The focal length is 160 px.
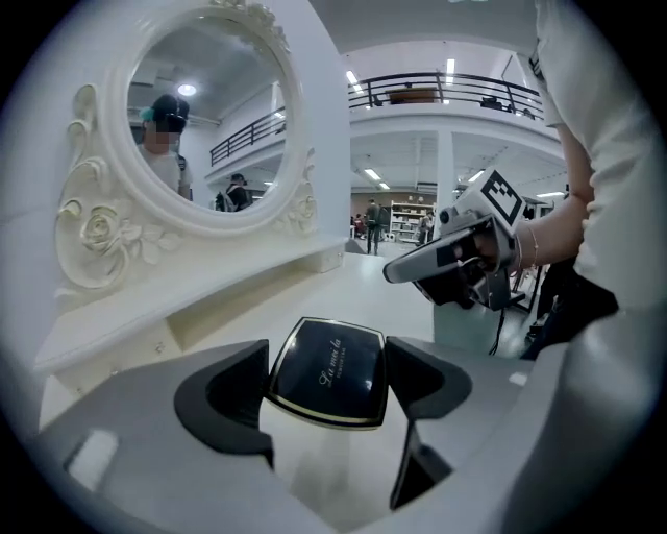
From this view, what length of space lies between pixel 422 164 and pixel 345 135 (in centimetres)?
401.4

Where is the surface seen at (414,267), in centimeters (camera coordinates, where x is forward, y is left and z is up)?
(15.6, -8.9, -0.3)

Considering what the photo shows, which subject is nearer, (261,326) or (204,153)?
(261,326)

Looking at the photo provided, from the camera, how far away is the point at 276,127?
287.2 centimetres

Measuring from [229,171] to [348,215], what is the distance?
446.8cm

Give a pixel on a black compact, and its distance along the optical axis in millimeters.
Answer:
(327,372), 88 millimeters

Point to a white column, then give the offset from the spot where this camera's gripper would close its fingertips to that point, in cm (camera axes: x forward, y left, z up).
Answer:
(445, 168), offset (176.5, -175.6, 152.7)

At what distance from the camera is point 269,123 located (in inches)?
111.96

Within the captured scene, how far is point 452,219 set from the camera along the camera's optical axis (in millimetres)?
171

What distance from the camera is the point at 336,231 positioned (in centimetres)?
78.9

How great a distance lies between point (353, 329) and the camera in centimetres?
11.0

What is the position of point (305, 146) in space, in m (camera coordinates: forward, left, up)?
(0.450, 0.082, 0.394)

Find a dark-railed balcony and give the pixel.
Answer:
[447, 90]

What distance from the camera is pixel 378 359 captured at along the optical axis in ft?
0.32

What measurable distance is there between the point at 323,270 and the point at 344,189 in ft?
1.99

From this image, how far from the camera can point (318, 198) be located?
581 millimetres

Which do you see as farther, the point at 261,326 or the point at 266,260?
the point at 266,260

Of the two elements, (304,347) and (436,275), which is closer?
(304,347)

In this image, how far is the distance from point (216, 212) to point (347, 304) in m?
0.32

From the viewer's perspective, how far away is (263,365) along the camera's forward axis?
0.09 metres
